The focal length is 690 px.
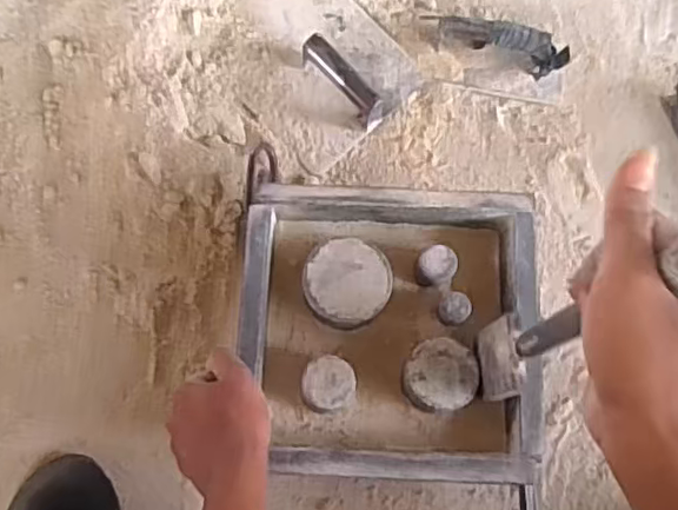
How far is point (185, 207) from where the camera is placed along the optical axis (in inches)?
27.52

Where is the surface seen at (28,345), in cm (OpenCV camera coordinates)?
(-30.1, 8.8, 66.7)

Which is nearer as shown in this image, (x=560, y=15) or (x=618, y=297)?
(x=618, y=297)

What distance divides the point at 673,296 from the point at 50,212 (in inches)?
23.79

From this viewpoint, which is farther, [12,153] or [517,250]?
[12,153]

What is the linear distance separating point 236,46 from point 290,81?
68mm

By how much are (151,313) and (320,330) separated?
0.600ft

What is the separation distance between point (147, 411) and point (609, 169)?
1.751 ft

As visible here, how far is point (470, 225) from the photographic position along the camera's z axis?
0.616m

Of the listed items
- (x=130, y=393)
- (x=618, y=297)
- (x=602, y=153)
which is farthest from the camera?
(x=602, y=153)

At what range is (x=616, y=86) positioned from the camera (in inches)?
30.38

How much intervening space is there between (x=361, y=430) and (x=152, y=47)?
0.428 metres

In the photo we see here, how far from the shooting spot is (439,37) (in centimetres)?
73.8

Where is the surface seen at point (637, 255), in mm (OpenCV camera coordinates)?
(129, 0, 302)

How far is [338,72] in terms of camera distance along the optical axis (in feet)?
2.210

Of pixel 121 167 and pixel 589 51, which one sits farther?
pixel 589 51

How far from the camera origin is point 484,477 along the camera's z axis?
1.754 ft

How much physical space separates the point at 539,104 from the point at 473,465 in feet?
1.352

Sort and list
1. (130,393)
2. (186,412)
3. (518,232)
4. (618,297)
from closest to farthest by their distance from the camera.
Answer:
(618,297), (186,412), (518,232), (130,393)

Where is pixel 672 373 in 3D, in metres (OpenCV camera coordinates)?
(0.139, 0.049, 0.292)

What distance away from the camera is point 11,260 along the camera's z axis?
2.269 feet

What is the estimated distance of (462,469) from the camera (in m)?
0.538

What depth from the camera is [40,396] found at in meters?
0.653
